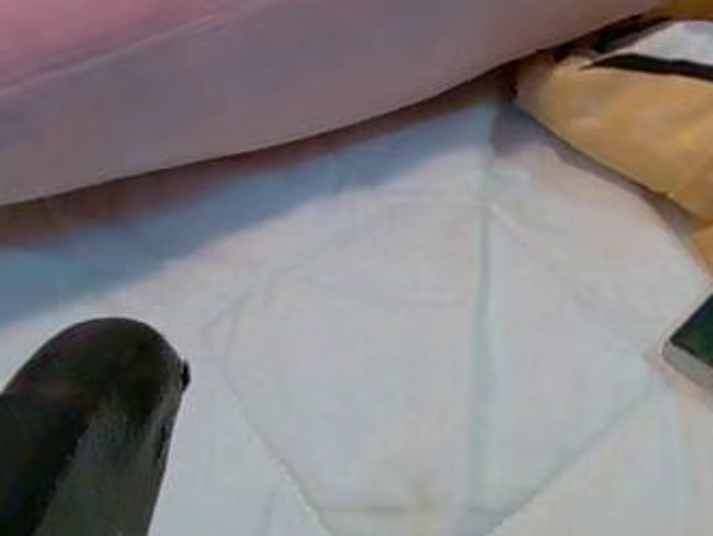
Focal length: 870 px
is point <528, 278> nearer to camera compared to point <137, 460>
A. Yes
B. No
B
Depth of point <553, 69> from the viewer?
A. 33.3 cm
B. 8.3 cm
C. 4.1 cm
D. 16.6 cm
A
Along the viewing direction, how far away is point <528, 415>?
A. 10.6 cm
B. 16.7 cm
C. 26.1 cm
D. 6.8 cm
C
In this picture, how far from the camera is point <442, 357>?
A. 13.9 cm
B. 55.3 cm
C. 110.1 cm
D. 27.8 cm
D
